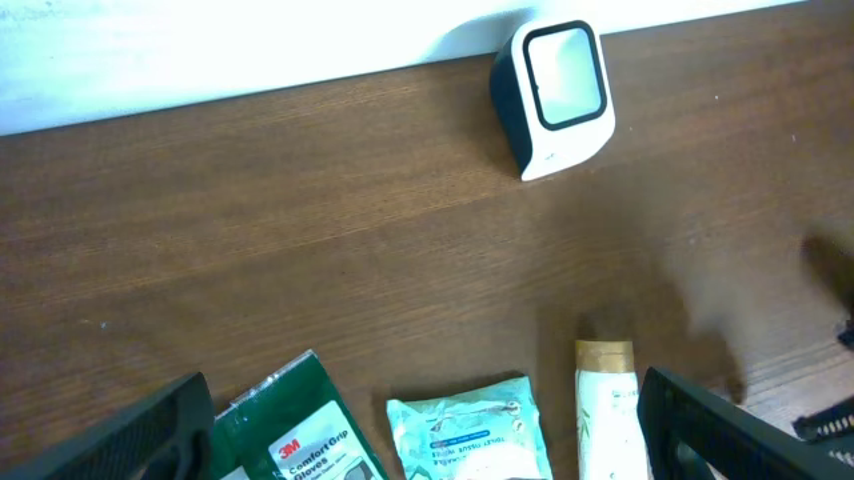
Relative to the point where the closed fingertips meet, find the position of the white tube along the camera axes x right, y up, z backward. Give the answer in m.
(0.152, -0.137, -0.260)
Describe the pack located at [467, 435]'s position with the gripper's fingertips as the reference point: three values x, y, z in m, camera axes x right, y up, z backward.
(0.032, -0.120, -0.245)
